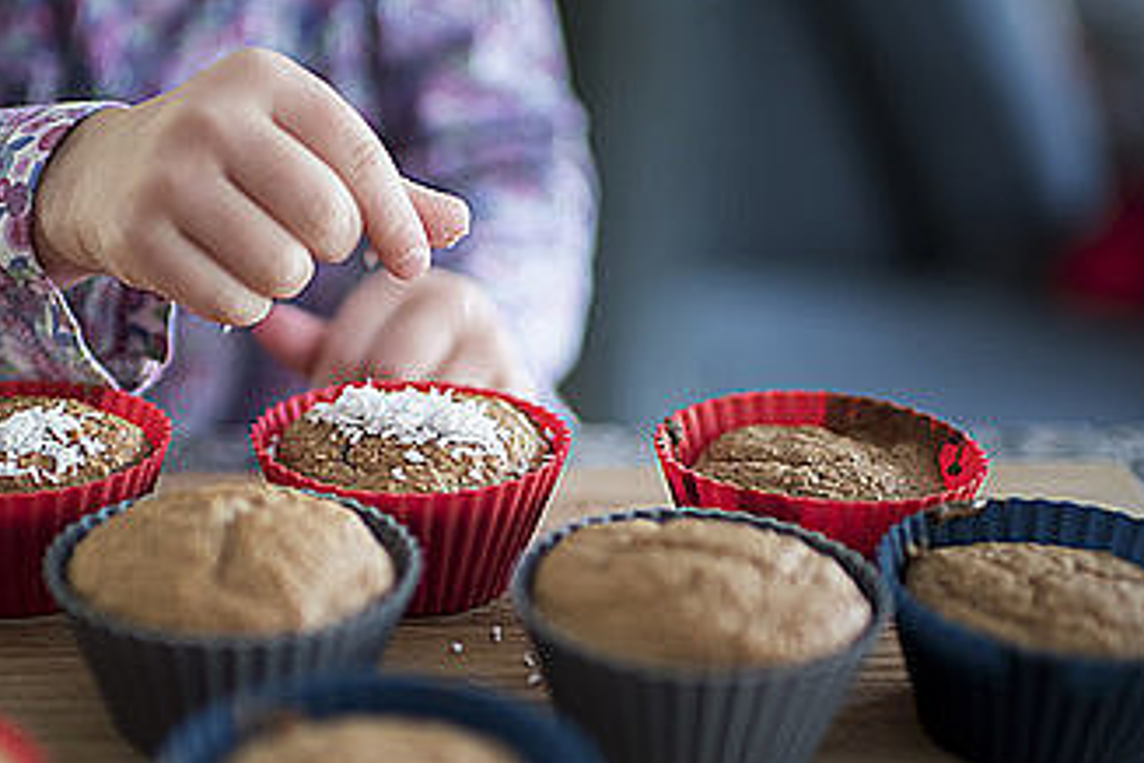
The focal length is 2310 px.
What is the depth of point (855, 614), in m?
0.440
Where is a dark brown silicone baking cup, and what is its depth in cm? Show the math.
Location: (218, 663)
Endpoints: (85, 663), (404, 610)
Size in the image = sqrt((404 - 85)^2 + (663 - 610)^2) = 323 px
Real size ≈ 6.1 cm
Depth = focal length * real size / size in the image = 2310 * 6.1 / 323 = 43.6 cm
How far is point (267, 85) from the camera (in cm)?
47.2
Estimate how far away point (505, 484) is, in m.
0.507
